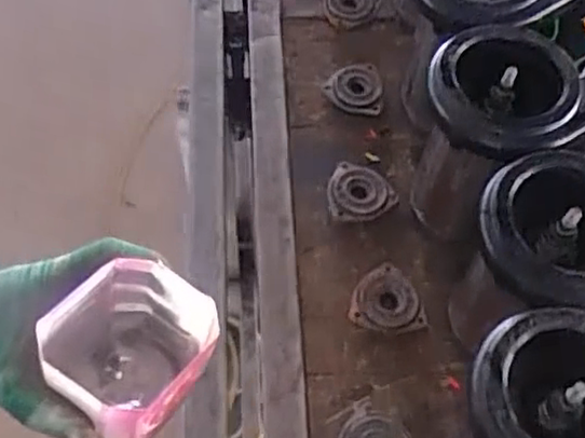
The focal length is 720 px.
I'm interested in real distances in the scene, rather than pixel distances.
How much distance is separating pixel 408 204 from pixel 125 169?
1.125m

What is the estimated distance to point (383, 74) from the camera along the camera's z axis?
0.768 metres

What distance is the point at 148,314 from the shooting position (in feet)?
1.592

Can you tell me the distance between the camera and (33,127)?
1700mm

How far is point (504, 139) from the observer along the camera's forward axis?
542 millimetres

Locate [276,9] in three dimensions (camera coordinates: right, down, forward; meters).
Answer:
(-0.018, -0.245, 0.846)

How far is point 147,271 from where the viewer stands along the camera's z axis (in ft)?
1.391

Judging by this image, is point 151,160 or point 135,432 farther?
point 151,160

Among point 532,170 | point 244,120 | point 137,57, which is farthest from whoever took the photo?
point 137,57

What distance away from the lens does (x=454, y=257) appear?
2.224 feet

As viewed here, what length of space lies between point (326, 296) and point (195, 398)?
15.1cm

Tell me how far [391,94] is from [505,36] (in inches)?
7.22

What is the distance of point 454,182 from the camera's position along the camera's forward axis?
65.8cm

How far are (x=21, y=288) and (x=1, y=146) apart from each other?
4.716 ft

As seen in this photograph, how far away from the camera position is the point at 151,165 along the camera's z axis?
5.446ft

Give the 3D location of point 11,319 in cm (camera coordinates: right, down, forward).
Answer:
(-15.7, 5.6, 40.6)

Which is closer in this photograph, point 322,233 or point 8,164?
point 322,233

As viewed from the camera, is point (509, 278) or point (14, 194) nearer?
point (509, 278)

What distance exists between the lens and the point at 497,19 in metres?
0.584

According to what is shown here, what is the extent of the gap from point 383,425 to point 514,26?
1.125 feet

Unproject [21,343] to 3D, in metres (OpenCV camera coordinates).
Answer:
(-0.150, 0.069, 0.400)

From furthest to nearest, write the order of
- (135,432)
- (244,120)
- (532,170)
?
(244,120) > (532,170) > (135,432)

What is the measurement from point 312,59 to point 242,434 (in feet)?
2.167
